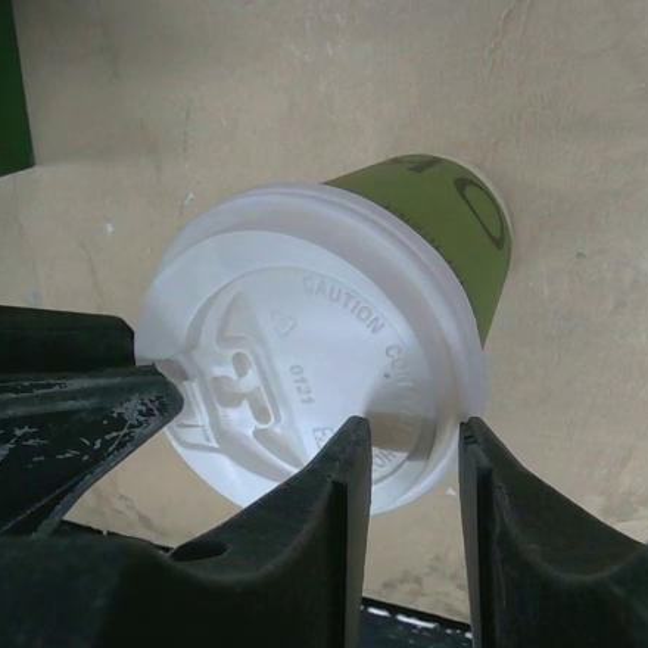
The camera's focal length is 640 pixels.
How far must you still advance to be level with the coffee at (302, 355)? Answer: ~0.013 m
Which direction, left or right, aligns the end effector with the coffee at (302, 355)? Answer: Left
